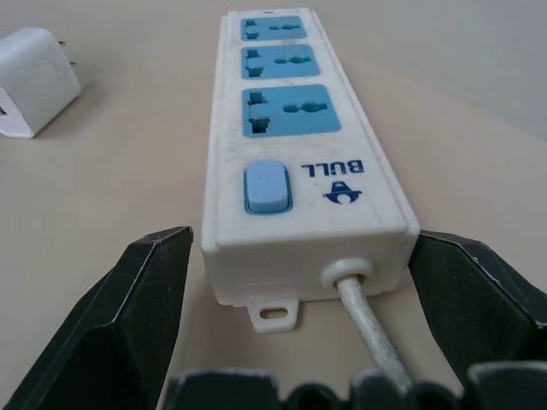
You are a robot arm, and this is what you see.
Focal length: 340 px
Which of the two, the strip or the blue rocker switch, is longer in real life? strip
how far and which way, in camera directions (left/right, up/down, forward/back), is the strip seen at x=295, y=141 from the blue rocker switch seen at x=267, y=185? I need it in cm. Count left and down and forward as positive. [-0.9, -1.5, +1.7]
